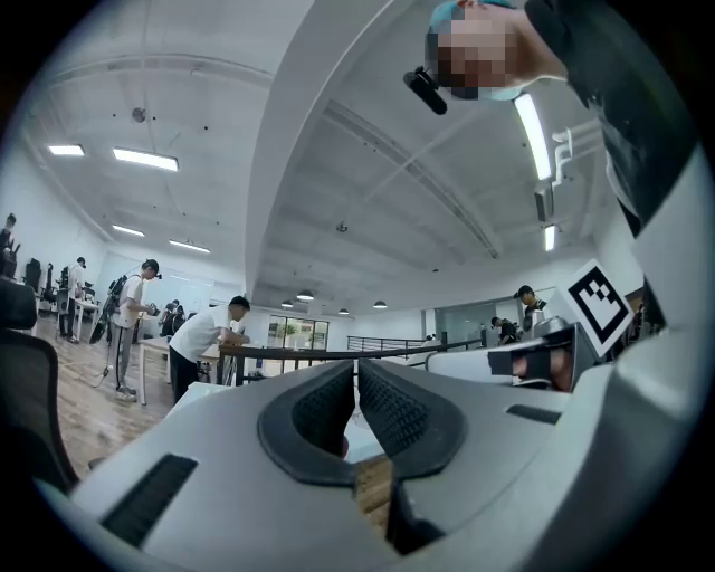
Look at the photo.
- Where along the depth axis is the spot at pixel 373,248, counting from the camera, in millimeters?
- 4706 mm
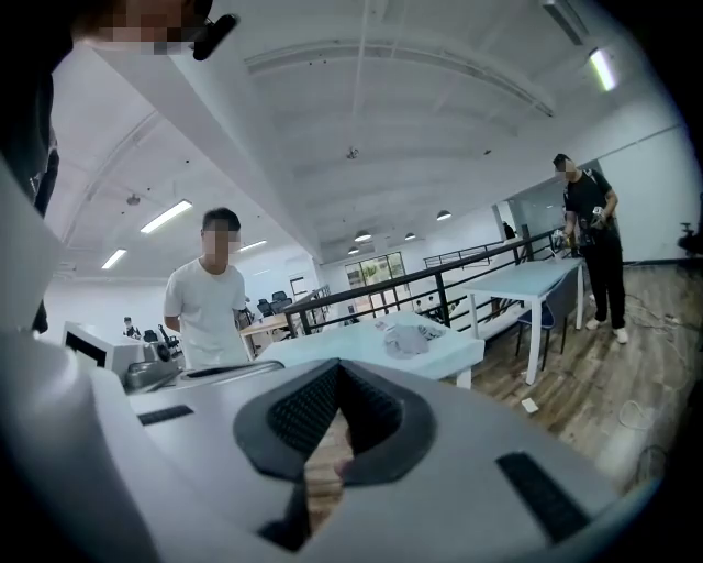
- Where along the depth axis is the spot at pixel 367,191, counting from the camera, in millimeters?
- 4685 mm
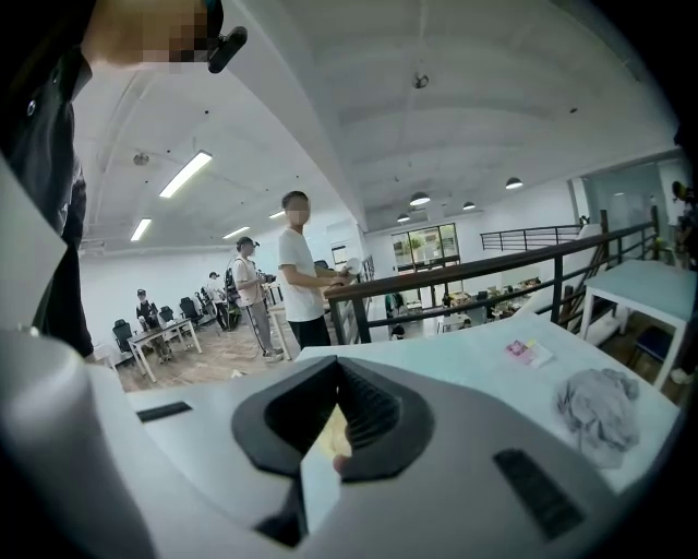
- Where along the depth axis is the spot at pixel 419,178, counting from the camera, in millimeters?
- 4544 mm
